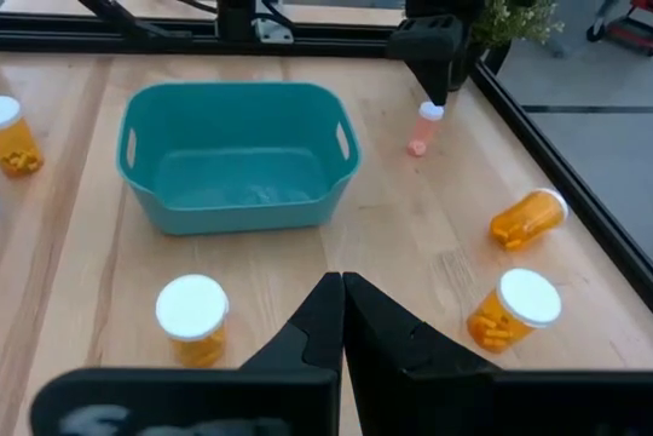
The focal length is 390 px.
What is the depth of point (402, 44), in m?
0.313
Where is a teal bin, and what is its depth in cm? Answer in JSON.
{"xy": [240, 150], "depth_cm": 44.2}
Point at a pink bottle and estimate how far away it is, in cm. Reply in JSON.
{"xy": [429, 113], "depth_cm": 43.0}
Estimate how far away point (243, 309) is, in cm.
32.5
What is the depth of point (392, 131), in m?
0.503
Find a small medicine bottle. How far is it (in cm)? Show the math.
Pixel: (194, 304)
Edge pixels: (159, 321), (223, 321)
Span in the image = 223 - 159 = 64 px
Physical span ≈ 4.0 cm
Distance from the camera = focal length × physical span / span in the image = 390 × 4.0 / 64 = 24.4 cm
